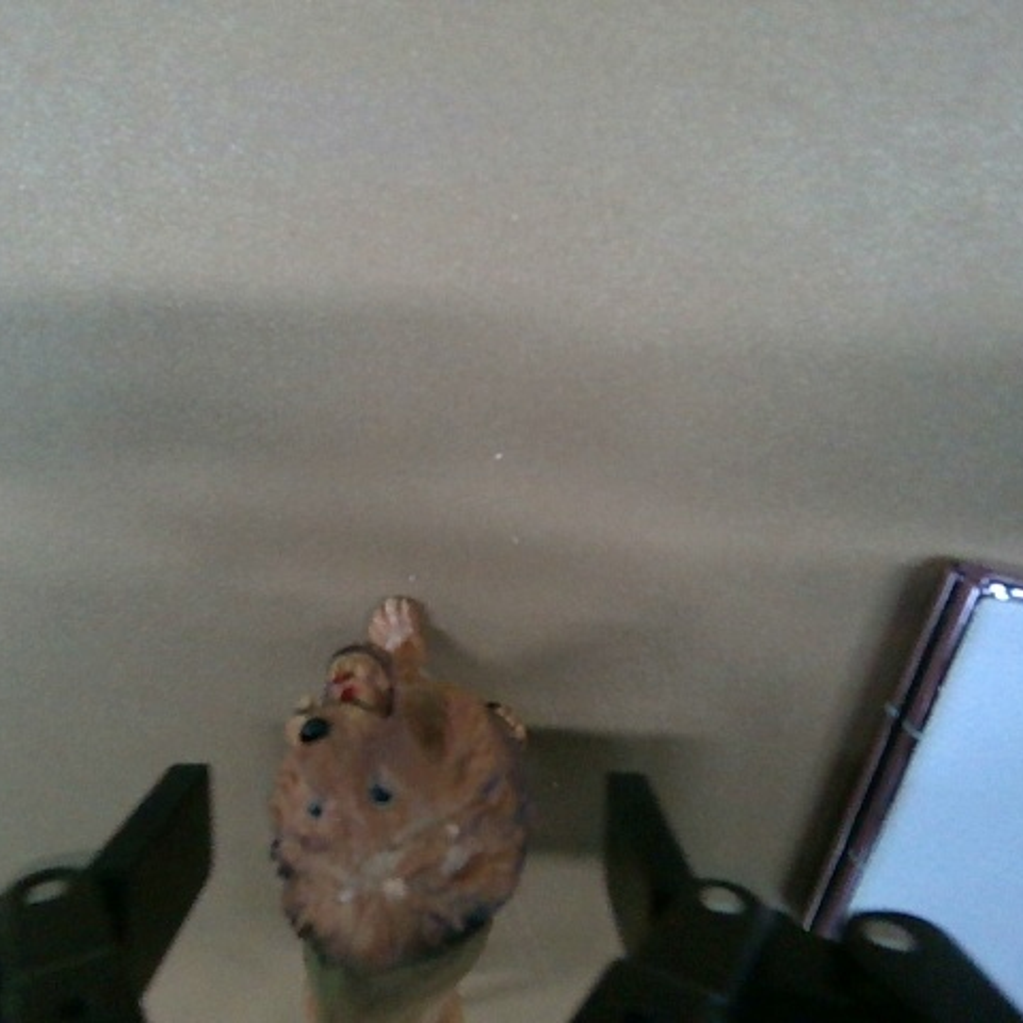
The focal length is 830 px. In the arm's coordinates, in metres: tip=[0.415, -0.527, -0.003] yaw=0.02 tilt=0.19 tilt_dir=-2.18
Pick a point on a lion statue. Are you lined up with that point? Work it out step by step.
Lion statue: at (395, 819)
Going straight down, the gripper lands at: (411, 823)
Gap right in the image ≈ 0.011 m
Gap up in the image ≈ 0.047 m
Image right, in the arm's axes = (cos(yaw), sin(yaw)) = (cos(0.02), sin(0.02)) = (1.000, 0.020)
Image up, in the arm's axes = (-sin(yaw), cos(yaw)) = (-0.020, 1.000)
Move = gap right × image right + gap up × image up = 0.011 × (1.000, 0.020) + 0.047 × (-0.020, 1.000) = (0.010, 0.047) m
New position = tip + move = (0.415, -0.527) + (0.010, 0.047) = (0.425, -0.480) m
Length of the move = √(0.010² + 0.047²) = 0.048 m
Lined up (within 0.02 m)? 0.048 ≥ 0.02, so no
